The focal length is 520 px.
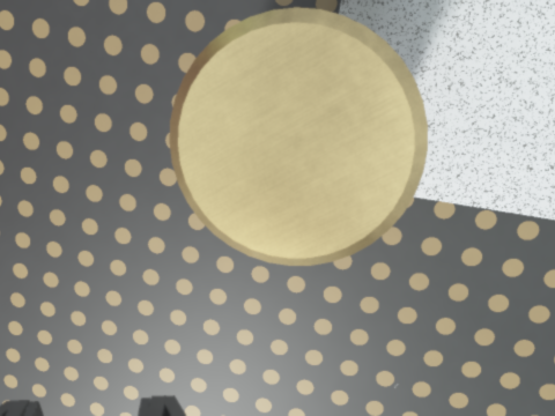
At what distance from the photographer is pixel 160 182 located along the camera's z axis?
0.271 meters

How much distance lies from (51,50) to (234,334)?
0.180 meters

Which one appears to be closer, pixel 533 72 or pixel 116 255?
pixel 533 72

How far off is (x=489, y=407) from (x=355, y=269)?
103 mm

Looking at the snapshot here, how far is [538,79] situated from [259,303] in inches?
6.75

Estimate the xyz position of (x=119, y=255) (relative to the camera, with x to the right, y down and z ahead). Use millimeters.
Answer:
(-89, 27, 286)

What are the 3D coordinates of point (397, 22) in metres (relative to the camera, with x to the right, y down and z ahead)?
(0.053, -0.083, 0.235)

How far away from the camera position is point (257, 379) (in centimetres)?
29.5

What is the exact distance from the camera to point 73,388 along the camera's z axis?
1.034ft

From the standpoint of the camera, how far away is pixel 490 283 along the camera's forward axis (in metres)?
0.262

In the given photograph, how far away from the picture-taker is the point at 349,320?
0.278 meters

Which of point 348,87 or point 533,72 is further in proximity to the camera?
point 533,72

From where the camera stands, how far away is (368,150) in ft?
0.467

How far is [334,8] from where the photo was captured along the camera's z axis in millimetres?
237

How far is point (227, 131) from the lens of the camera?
14.6cm

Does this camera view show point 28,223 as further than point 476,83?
Yes

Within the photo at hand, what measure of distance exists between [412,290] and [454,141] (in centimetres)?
7.8
